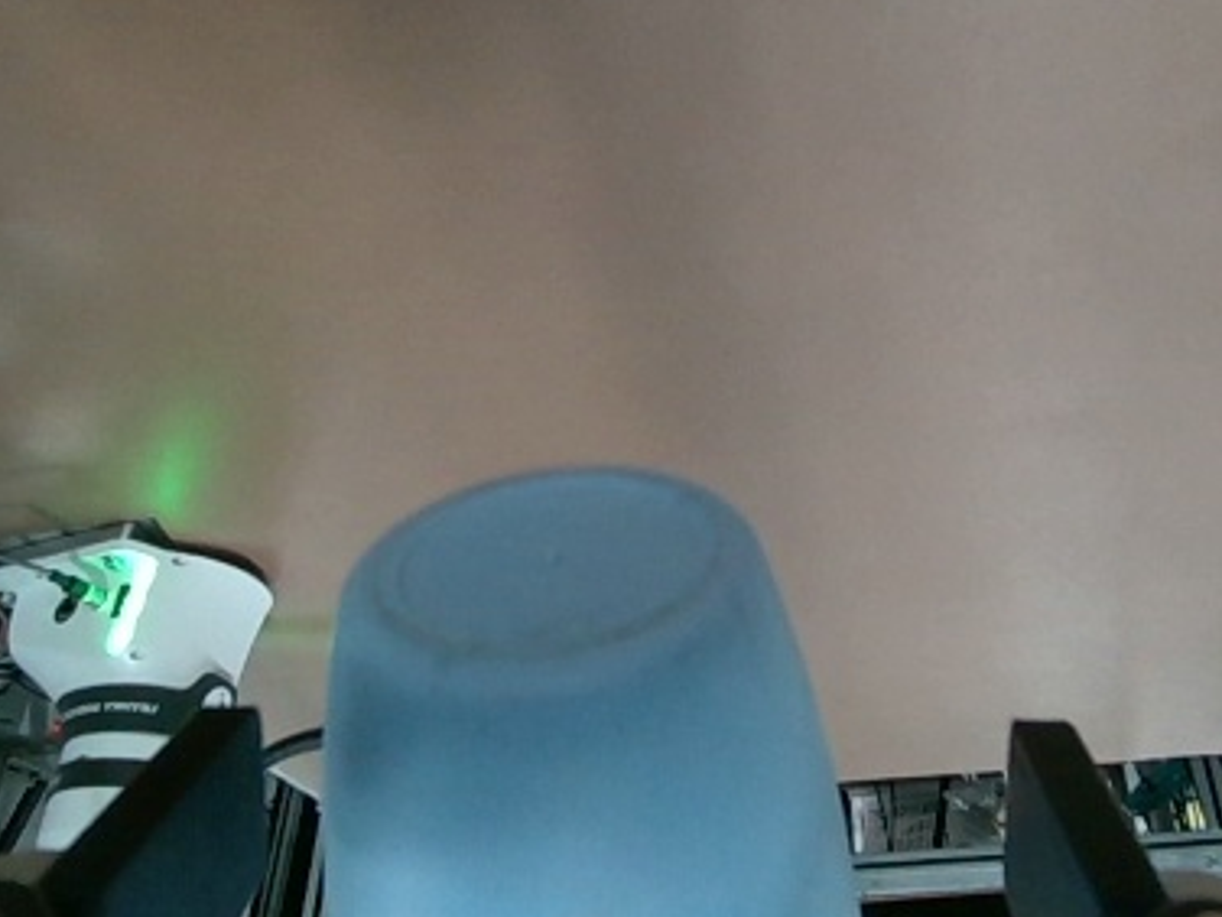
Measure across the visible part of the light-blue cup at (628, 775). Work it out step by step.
Physical span ~ 7.2 cm
Edge pixels: (325, 788), (831, 768)
Span in pixels = sqrt((831 - 325)**2 + (788 - 768)**2) = 506 px
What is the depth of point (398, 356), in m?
0.771
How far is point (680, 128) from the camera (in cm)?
61.7
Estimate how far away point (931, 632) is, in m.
1.104
